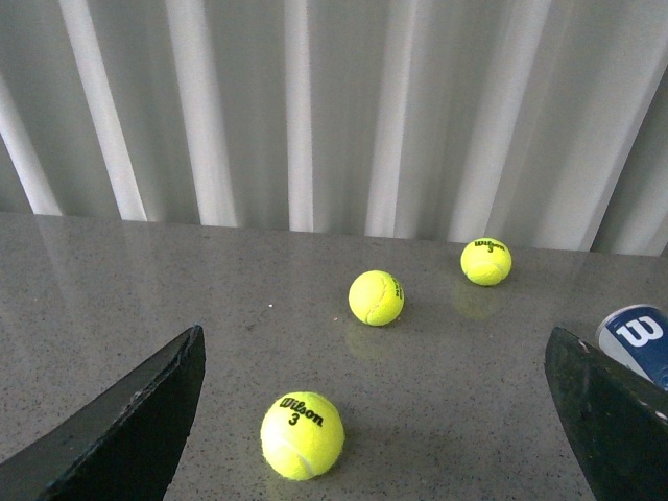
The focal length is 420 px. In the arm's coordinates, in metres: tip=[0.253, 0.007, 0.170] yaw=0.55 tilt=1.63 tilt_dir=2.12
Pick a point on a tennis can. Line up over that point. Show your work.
Tennis can: pixel (637, 338)
Spot straight below the gripper: below the image
Offset right in the image ≈ 0.286 m
Offset up in the image ≈ 0.235 m
Image right, in the arm's axes = (cos(yaw), sin(yaw)) = (cos(0.55), sin(0.55)) = (0.853, 0.523)
Image up, in the arm's axes = (-sin(yaw), cos(yaw)) = (-0.523, 0.853)
Move = offset right × image right + offset up × image up = 0.286 × (0.853, 0.523) + 0.235 × (-0.523, 0.853) = (0.121, 0.350) m
Target = tip + move = (0.253, 0.007) + (0.121, 0.350) = (0.374, 0.357) m
Length of the move = √(0.121² + 0.350²) = 0.370 m
Lined up before moving (within 0.02 m)? 0.370 ≥ 0.02, so no
